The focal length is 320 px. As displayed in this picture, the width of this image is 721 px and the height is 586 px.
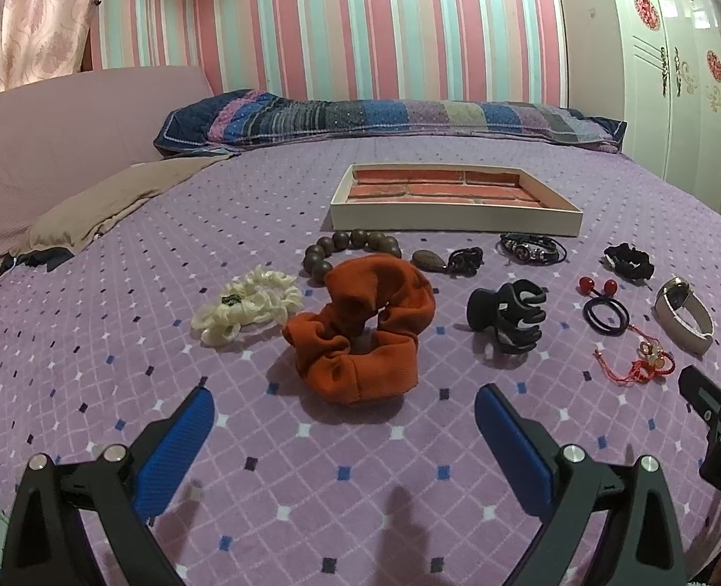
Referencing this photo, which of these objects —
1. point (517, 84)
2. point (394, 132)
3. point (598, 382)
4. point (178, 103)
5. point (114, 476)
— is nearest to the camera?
point (114, 476)

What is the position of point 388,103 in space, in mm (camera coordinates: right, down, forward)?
(123, -780, 1143)

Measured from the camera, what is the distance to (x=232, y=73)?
1.50 m

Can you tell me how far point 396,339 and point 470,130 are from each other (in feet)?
3.98

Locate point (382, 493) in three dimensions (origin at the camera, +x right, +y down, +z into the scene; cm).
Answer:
(1.2, 10.1, 13.8)

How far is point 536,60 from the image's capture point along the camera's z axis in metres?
1.34

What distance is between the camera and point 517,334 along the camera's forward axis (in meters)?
0.18

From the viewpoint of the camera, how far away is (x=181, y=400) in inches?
7.02

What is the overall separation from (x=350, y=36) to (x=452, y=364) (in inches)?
75.65

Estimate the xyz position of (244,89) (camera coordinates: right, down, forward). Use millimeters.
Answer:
(-662, -1191, 1492)

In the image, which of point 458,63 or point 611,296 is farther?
point 458,63

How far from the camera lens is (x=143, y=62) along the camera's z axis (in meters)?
1.02

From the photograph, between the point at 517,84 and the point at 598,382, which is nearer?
the point at 598,382

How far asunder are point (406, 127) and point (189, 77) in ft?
4.34

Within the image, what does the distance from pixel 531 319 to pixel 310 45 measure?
194.3 centimetres

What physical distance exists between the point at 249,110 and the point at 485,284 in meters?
1.43

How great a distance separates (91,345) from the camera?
214 millimetres

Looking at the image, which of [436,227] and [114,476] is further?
[436,227]

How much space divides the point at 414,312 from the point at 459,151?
2.616 feet

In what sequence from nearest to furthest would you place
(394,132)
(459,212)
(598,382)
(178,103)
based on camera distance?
1. (598,382)
2. (459,212)
3. (394,132)
4. (178,103)

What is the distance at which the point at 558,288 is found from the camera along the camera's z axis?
0.26 m

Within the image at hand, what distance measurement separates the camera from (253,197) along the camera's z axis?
1.802ft

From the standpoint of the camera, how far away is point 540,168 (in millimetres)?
671
